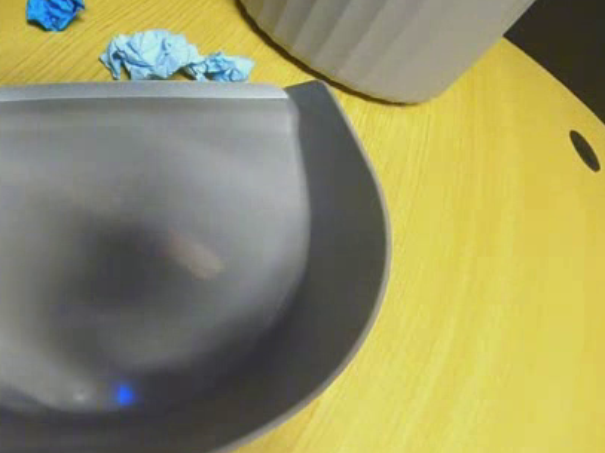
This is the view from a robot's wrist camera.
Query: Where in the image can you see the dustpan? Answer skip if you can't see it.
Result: x=81, y=251
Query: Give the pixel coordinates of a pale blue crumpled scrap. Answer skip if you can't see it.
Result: x=170, y=55
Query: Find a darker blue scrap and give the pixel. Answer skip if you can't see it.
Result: x=57, y=0
